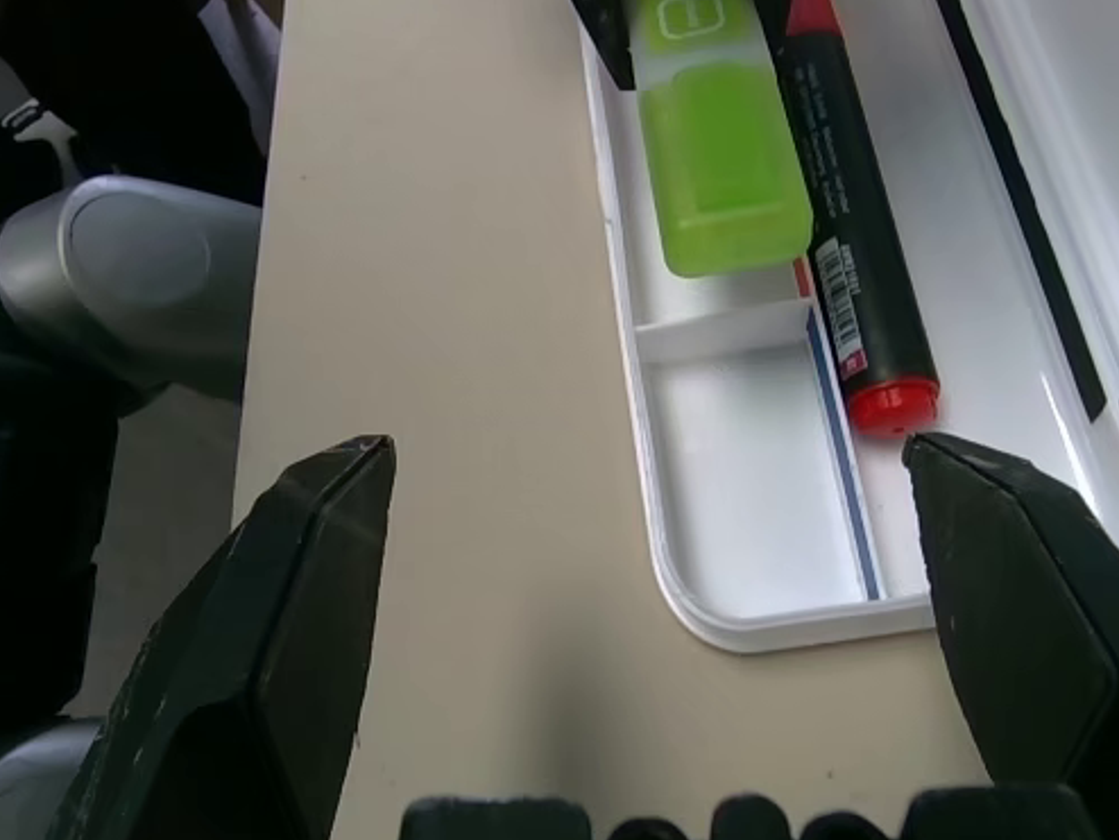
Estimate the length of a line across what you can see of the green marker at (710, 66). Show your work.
True size ≈ 2.4 cm
Edge pixels: (637, 80), (769, 56)
Apparent size = √((769 - 637)² + (80 - 56)²) = 134 px
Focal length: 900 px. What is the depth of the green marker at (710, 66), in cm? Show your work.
Distance = focal length · true size / apparent size = 900 · 2.4 / 134 = 16.1 cm
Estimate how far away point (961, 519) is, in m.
0.105
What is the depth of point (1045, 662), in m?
0.087
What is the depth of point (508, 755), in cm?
16.3
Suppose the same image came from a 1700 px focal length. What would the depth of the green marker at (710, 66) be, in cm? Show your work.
Distance = focal length · true size / apparent size = 1700 · 2.4 / 134 = 30.4 cm
